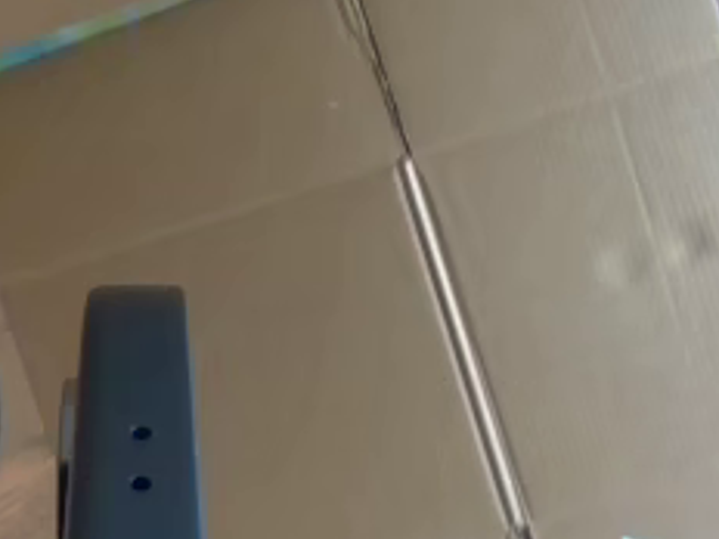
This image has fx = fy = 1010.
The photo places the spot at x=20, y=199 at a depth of 100.7 centimeters.
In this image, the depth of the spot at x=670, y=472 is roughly 102.0 centimeters.
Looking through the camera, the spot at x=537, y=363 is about 101.1 centimeters away.
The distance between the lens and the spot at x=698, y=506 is 102.3 centimeters.
